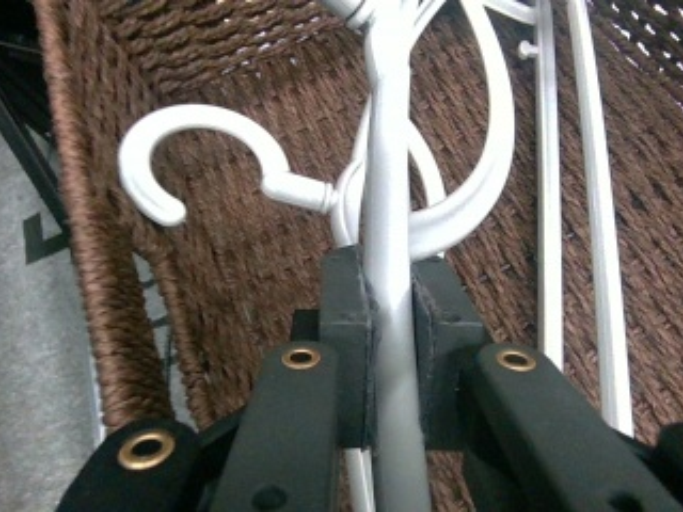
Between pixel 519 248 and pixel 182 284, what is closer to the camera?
pixel 182 284

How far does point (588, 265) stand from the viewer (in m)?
0.218

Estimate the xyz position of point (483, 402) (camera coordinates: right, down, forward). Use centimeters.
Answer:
(2.0, 2.1, 6.7)

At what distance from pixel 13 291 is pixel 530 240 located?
114.8 cm

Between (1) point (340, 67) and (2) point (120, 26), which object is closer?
(2) point (120, 26)

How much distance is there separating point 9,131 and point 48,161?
13.1 centimetres

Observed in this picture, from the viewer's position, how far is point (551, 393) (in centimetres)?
6.4

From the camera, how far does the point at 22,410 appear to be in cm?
91.6

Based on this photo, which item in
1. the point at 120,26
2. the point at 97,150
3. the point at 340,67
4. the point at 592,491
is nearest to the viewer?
the point at 592,491

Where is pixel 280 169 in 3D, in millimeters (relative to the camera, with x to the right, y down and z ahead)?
(-25, -35, 189)

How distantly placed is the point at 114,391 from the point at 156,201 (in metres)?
0.078

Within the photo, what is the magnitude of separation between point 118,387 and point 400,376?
0.221 ft

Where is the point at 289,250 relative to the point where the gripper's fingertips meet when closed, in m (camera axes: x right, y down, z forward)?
(-0.036, -0.010, 0.129)

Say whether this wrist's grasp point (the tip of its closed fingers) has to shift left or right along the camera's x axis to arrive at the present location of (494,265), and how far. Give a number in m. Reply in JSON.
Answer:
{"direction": "right", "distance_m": 0.065}

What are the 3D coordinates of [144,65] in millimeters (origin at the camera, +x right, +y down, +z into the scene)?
(-110, -107, 257)

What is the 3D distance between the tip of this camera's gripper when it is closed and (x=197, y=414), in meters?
0.082

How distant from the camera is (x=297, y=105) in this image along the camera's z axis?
0.277 m

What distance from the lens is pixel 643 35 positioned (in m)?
0.247

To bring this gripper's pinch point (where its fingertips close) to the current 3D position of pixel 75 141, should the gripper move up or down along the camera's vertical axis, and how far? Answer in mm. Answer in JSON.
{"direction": "up", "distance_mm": 42}

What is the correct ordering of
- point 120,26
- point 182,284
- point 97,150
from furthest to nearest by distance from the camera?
point 120,26
point 182,284
point 97,150

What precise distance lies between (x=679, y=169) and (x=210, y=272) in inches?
9.21

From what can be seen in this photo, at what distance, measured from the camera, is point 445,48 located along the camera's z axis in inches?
10.85

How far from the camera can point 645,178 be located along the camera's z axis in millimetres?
228

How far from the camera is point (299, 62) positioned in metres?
0.288

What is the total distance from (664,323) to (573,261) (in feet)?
0.149

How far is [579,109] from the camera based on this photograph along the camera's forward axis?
0.243 m

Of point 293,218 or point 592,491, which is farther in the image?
point 293,218
